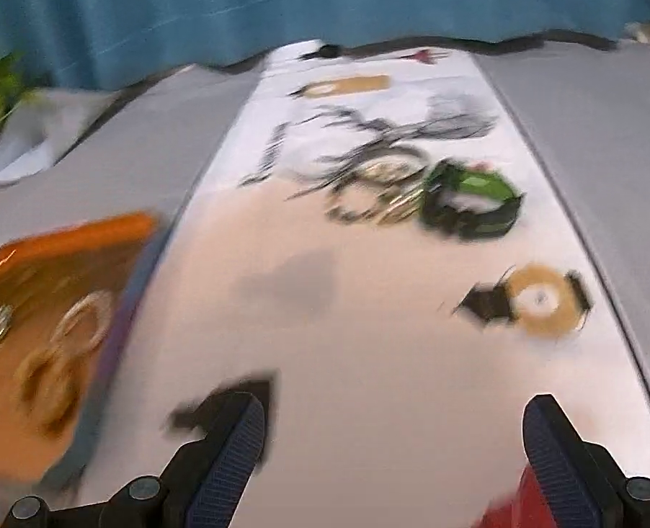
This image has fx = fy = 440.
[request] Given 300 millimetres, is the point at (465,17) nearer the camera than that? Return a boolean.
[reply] False
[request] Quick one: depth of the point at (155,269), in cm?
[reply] Its depth is about 33.8 centimetres.
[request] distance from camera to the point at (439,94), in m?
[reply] Close to 0.477 metres.
